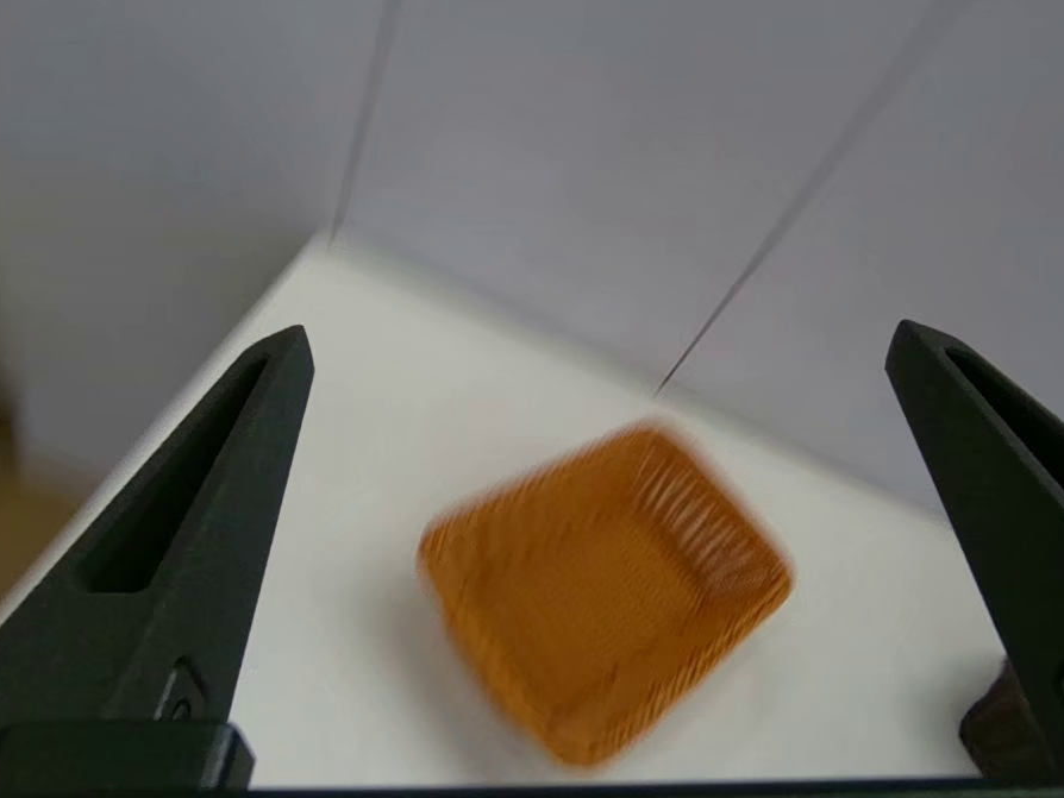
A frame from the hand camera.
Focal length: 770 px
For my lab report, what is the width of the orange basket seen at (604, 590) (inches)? Approximately 8.0 in
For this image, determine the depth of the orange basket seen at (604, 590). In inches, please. Approximately 26.7 in
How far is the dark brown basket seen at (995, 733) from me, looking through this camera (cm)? Approximately 69.5 cm
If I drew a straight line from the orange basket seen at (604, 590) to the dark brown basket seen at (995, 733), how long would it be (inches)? Approximately 15.2 in
